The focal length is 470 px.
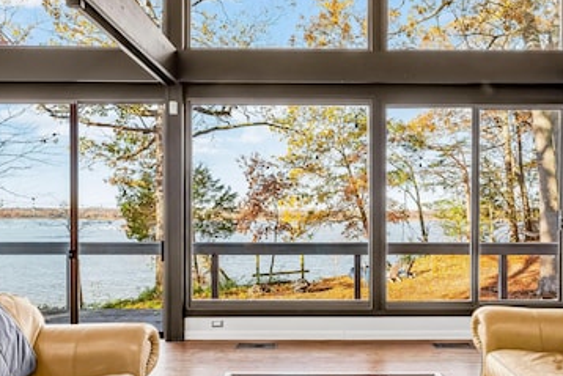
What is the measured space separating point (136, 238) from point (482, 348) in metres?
3.32

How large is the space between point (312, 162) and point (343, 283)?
1.23m

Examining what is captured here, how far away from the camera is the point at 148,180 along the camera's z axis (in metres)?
4.71

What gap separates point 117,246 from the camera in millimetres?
4699

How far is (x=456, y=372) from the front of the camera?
345cm

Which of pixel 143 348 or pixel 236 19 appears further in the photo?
pixel 236 19

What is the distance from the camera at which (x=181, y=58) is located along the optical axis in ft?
14.7

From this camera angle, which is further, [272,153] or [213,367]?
[272,153]

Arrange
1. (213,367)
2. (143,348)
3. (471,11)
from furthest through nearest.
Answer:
1. (471,11)
2. (213,367)
3. (143,348)

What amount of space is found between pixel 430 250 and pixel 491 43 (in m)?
2.09

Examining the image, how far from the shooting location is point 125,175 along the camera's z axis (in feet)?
15.4

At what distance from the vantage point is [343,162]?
4.57 metres

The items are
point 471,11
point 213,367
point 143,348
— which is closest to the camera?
point 143,348

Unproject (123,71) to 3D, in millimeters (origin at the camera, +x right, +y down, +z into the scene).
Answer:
(-1406, -1046, 4461)

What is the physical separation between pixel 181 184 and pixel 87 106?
3.84 ft

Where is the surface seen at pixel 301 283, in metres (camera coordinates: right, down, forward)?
(0.21, 0.95, 4.61)

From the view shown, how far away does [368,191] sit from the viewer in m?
4.48

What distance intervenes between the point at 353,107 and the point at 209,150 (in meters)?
1.45

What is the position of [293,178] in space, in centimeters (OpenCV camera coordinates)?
(13, -9, 465)

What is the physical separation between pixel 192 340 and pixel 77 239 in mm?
1431

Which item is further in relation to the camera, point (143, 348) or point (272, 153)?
point (272, 153)

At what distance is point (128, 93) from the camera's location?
4602 mm

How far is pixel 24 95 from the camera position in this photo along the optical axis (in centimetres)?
468
